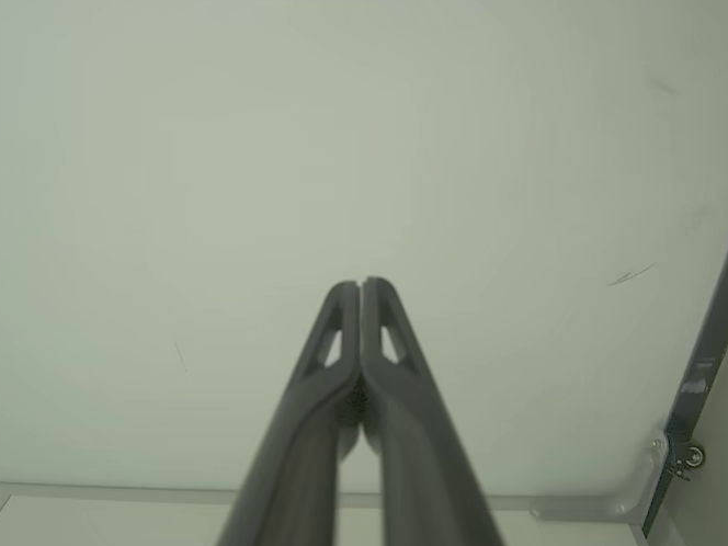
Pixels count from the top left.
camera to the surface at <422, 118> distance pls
0.712 m

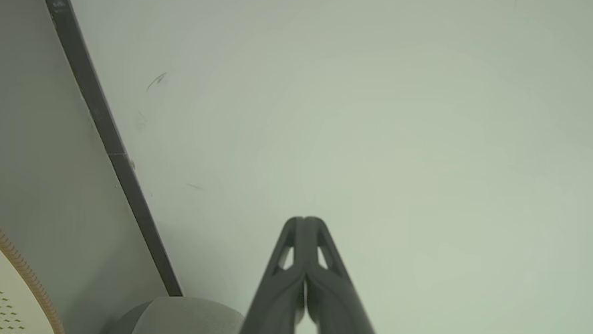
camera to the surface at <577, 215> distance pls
0.455 m

